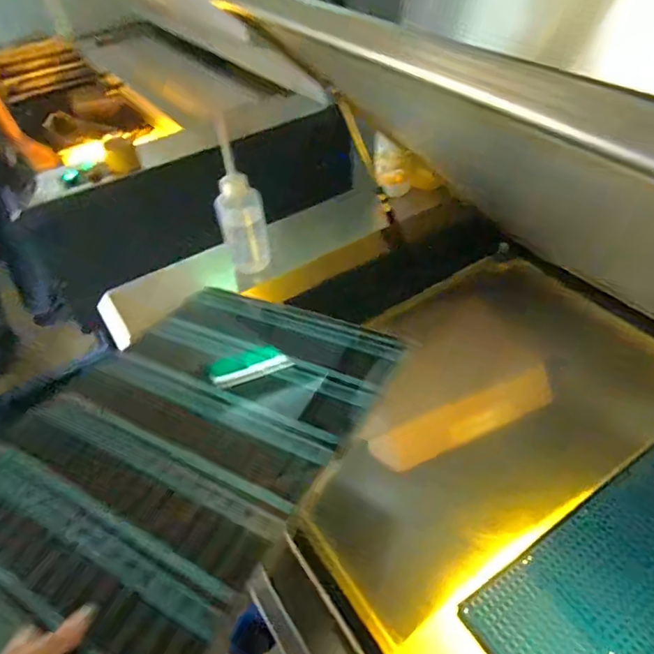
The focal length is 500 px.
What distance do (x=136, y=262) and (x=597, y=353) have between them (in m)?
1.253

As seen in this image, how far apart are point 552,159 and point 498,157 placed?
11.1cm

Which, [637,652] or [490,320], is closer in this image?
[637,652]

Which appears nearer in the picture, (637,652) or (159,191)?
(637,652)

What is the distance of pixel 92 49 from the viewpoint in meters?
2.408

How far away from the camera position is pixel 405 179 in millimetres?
1034

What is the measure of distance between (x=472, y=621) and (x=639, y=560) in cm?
24.6

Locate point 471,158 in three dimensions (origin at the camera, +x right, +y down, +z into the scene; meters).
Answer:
(0.292, -0.341, 1.023)

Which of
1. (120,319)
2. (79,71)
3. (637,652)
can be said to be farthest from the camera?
(79,71)

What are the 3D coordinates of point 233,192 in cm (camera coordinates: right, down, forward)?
(-15.5, -22.3, 83.4)

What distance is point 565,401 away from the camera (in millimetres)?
1026

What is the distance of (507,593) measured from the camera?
63.5 centimetres

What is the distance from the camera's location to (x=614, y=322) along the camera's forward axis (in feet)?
3.303

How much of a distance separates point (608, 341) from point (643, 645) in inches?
22.79

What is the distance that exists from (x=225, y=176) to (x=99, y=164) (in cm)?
70.0

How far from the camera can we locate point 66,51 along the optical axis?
7.684 feet

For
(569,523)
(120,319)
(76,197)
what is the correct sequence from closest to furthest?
(569,523), (120,319), (76,197)

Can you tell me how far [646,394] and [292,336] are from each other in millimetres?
687

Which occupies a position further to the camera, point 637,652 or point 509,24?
point 509,24

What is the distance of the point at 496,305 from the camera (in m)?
1.097

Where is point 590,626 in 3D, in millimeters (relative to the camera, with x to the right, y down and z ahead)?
(326, 370, 609)

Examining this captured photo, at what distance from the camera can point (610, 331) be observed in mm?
1009

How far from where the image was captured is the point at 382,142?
1008 mm
